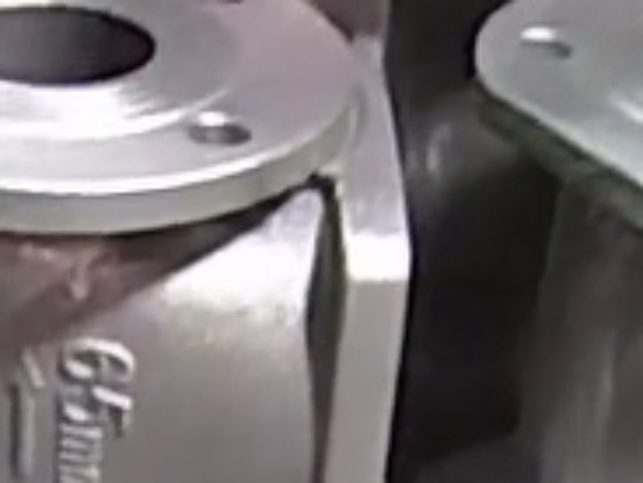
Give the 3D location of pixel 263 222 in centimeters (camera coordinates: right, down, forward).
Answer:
(-1.6, -0.5, 56.0)

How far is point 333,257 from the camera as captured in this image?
548mm

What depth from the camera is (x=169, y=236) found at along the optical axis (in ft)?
1.815

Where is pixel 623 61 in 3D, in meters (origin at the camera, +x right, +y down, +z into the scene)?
(0.087, -0.052, 0.607)

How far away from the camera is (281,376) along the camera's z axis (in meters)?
0.562

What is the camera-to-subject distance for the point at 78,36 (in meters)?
0.592

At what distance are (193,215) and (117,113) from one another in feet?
0.121

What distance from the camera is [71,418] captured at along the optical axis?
0.576m

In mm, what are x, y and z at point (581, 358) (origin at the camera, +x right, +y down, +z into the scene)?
(78, 36, 622)

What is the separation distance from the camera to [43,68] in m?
0.574

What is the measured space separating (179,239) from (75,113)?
4.5 cm

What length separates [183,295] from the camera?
0.564 meters

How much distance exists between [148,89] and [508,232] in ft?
0.846

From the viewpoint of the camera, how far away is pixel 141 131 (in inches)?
21.45

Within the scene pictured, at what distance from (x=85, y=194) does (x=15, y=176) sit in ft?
0.062

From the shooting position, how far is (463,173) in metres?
0.784
